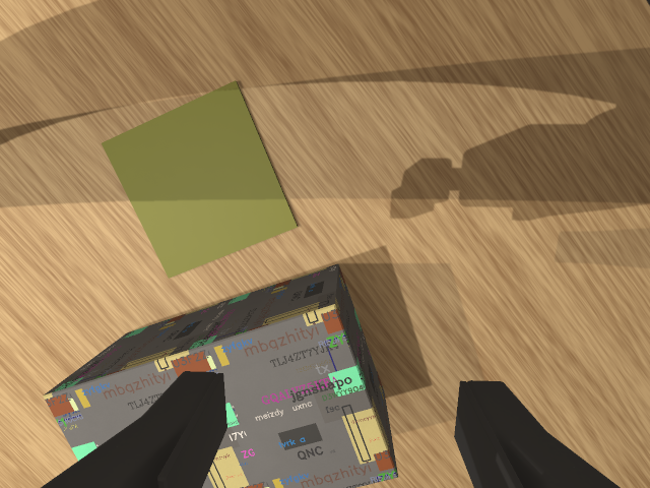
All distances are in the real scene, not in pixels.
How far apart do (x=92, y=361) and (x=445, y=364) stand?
0.256 m

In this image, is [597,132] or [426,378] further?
[426,378]

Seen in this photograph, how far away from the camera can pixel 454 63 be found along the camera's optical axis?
0.790 ft

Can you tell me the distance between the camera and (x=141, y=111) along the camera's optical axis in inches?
10.21

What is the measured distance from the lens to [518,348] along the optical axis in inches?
10.96

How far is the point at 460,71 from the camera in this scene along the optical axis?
24.1 cm

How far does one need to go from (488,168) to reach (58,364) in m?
0.375

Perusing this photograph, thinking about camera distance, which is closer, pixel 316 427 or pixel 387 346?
pixel 316 427

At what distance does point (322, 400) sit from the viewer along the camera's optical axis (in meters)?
0.203

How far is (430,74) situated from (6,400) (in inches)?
17.08

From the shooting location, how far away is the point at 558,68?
0.779ft

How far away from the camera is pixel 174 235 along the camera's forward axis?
0.896 ft

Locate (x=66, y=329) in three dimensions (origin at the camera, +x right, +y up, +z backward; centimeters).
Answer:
(-21.3, -7.1, -29.9)

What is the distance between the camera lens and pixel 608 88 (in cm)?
23.8

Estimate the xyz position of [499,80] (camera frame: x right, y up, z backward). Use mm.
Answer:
(116, 108, -241)

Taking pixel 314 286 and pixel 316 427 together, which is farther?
pixel 314 286

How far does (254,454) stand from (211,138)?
0.206m

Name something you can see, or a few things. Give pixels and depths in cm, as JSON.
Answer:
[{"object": "box", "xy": [270, 386], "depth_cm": 20.3}, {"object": "tile", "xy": [201, 181], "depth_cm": 26.4}]
